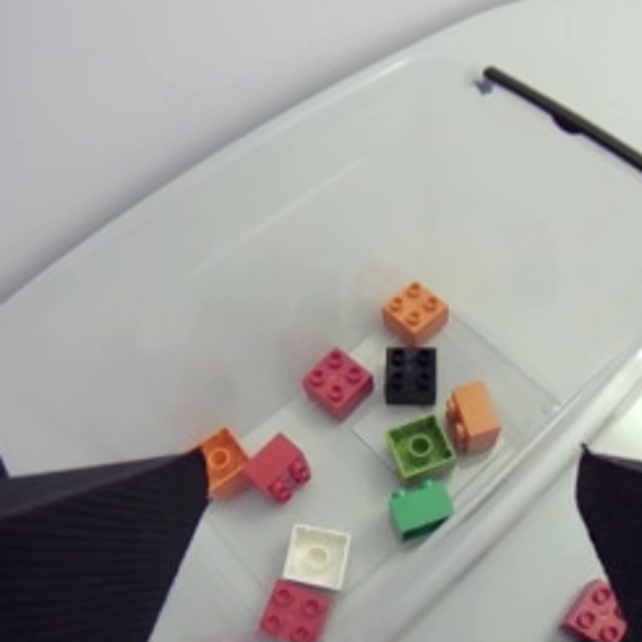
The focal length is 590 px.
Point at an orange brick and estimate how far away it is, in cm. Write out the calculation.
Position in the image: (471, 411)
Edges: (461, 387), (482, 449)
Span in the image = sqrt((482 - 461)^2 + (449 - 387)^2) = 65 px
Actual span: about 3.8 cm
Depth = focal length * actual span / span in the image = 590 * 3.8 / 65 = 34.5 cm
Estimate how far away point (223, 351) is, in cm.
30.4
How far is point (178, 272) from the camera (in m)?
0.257
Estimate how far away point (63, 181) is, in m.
0.427
